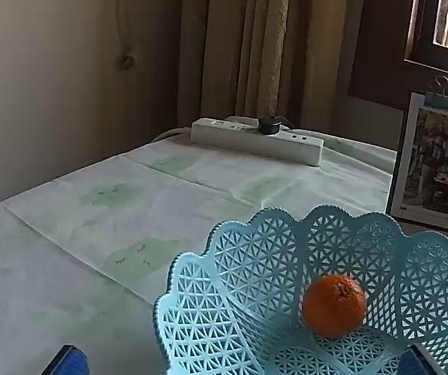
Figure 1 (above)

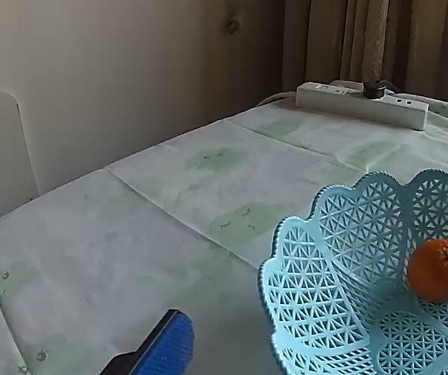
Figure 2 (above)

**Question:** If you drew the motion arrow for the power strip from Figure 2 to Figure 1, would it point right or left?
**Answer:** left

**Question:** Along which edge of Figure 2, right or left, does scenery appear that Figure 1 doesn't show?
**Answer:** left

